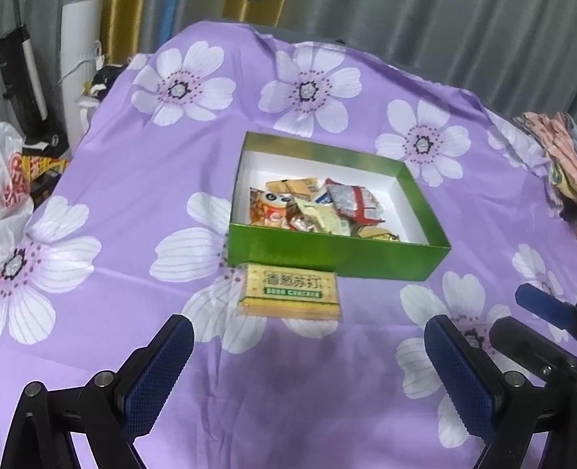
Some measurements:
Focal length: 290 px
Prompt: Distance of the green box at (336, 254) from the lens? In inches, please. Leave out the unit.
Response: 12.6

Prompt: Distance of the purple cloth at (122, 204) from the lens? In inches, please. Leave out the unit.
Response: 13.7

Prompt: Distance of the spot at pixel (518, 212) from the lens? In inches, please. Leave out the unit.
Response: 23.3

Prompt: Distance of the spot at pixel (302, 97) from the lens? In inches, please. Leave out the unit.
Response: 23.4

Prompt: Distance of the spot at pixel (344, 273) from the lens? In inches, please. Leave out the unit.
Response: 13.7

